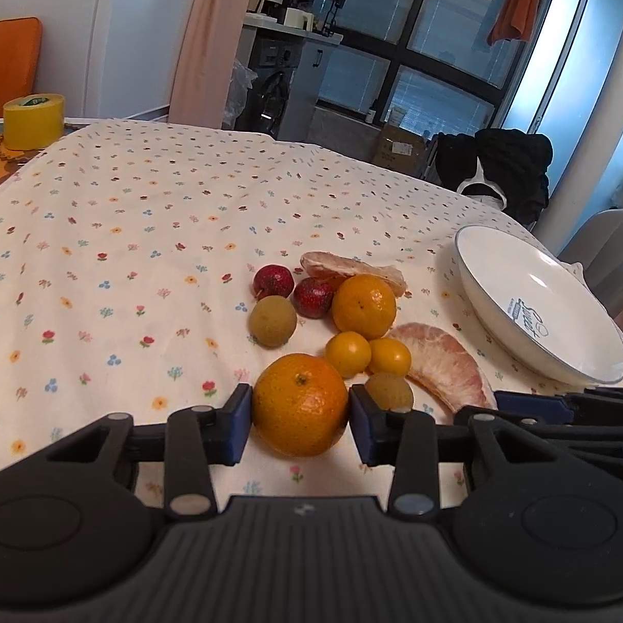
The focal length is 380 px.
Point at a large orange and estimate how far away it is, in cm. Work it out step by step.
Pixel: (299, 395)
Edges: (299, 353), (299, 456)
Size in pixels = 456 - 353 = 103 px
Actual size ~ 4.0 cm
Depth = focal length * actual size / size in pixels = 380 * 4.0 / 103 = 14.8 cm
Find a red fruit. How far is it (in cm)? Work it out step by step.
Pixel: (273, 280)
Edges: (253, 283), (293, 279)
Size in pixels = sqrt((293 - 253)**2 + (283 - 279)**2) = 40 px
Actual size ~ 2.5 cm
Depth = focal length * actual size / size in pixels = 380 * 2.5 / 40 = 23.8 cm
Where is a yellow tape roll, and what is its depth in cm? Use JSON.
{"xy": [34, 120], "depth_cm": 30.7}
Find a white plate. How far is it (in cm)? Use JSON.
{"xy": [524, 296], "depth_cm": 34.3}
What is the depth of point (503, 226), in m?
0.508
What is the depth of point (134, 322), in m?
0.197
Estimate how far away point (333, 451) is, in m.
0.172
